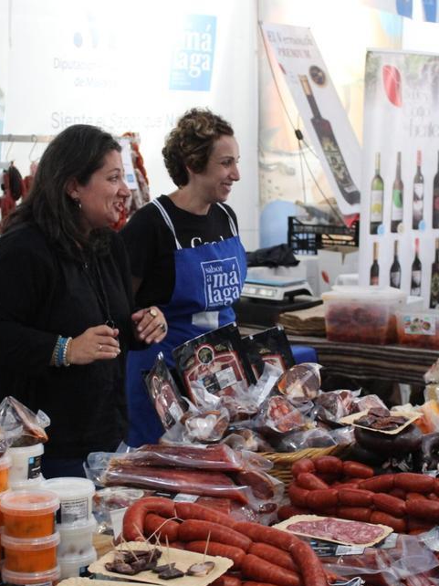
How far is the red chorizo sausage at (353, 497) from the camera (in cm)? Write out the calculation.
Edge pixels: (338, 496), (372, 499)
Actual span ≈ 7.6 cm
Span in pixels = √((372 − 338)² + (499 − 496)²) = 34 px
Focal length ≈ 1080 px
Depth = focal length × actual span ÷ span in pixels = 1080 × 7.6 ÷ 34 = 241.4 cm
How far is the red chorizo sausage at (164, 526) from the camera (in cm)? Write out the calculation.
Edge pixels: (144, 525), (179, 525)
Actual span ≈ 6.9 cm
Span in pixels = 179 − 144 = 35 px
Depth = focal length × actual span ÷ span in pixels = 1080 × 6.9 ÷ 35 = 212.9 cm
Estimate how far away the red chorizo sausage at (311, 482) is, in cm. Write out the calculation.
Edge pixels: (295, 476), (328, 487)
Actual span ≈ 8.2 cm
Span in pixels = √((328 − 295)² + (487 − 476)²) = 35 px
Depth = focal length × actual span ÷ span in pixels = 1080 × 8.2 ÷ 35 = 253.0 cm
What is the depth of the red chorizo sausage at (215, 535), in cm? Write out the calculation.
Edge pixels: (177, 531), (251, 540)
Actual span ≈ 14.5 cm
Span in pixels = √((251 − 177)² + (540 − 531)²) = 75 px
Depth = focal length × actual span ÷ span in pixels = 1080 × 14.5 ÷ 75 = 208.8 cm
